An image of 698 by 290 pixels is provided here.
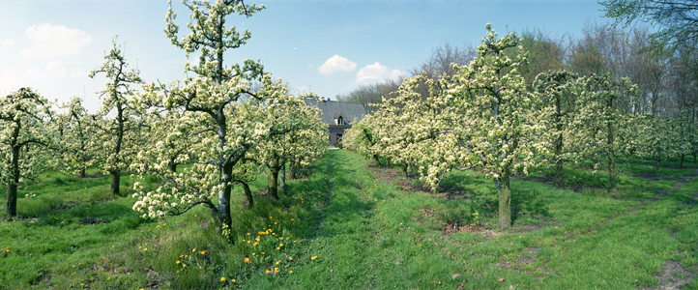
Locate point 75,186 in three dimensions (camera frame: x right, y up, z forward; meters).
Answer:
(-19.54, -2.94, 20.20)

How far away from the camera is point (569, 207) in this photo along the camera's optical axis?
14.0 meters

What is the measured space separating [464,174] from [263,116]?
17.6 m

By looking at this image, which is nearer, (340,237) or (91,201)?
(340,237)

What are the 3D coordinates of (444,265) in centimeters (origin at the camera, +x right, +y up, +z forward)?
(296, -374, 878)

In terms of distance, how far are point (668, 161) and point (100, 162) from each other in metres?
56.7

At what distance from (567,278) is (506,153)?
5.24 meters

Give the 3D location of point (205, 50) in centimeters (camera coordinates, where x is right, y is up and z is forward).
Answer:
(-523, 343, 1028)

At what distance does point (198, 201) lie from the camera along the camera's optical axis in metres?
8.88

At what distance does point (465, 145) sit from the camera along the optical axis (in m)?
12.2

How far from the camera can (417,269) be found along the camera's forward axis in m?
8.57

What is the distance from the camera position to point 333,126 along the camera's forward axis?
3140 inches

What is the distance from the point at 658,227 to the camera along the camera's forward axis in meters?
10.4

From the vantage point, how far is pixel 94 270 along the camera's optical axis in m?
8.46

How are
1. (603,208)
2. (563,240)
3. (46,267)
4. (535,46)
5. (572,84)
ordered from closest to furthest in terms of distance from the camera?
(46,267) < (563,240) < (603,208) < (572,84) < (535,46)

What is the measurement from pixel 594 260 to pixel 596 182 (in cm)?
1591

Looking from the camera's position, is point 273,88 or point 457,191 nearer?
point 273,88

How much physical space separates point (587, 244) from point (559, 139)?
1518 cm

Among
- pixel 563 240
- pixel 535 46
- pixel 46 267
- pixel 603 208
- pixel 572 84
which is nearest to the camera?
pixel 46 267

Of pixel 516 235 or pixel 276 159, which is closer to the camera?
pixel 516 235

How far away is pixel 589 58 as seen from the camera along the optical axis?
31312mm

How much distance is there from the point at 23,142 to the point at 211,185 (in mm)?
11209

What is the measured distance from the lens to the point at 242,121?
10.6 meters
